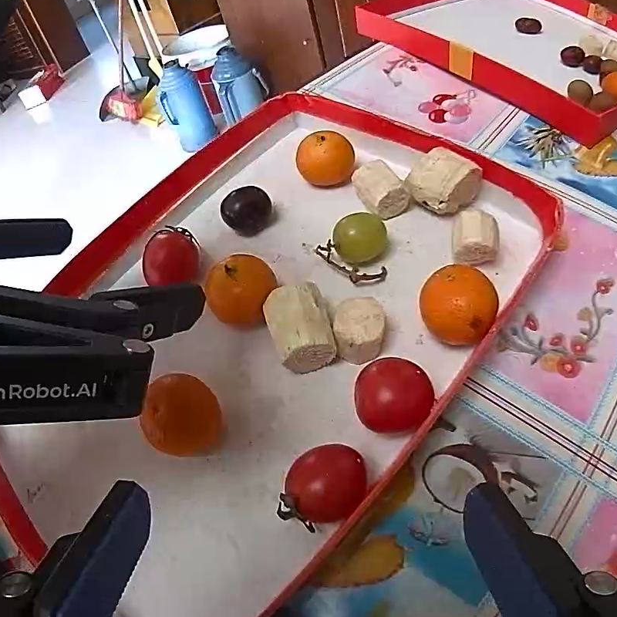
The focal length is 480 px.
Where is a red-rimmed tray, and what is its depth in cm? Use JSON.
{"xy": [220, 561], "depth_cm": 18.6}
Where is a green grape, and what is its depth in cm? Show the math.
Position in the image: (358, 237)
Edges: (333, 245), (386, 231)
Span in the image = sqrt((386 - 333)^2 + (245 - 231)^2) = 55 px
True span: about 2.7 cm
Distance from the camera = focal length * true span / span in the image = 480 * 2.7 / 55 = 23.6 cm
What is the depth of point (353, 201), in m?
0.269
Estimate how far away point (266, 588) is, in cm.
17.8
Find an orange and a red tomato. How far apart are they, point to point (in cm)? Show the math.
Orange: at (456, 297), depth: about 19.5 cm
Red tomato: at (392, 387), depth: about 18.4 cm
Offset across the image: about 4.8 cm
Depth offset = 19.5 - 18.4 = 1.1 cm
Total distance = sqrt(offset across the image^2 + depth offset^2) = sqrt(4.8^2 + 1.1^2) = 4.9 cm
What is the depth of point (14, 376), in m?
0.091
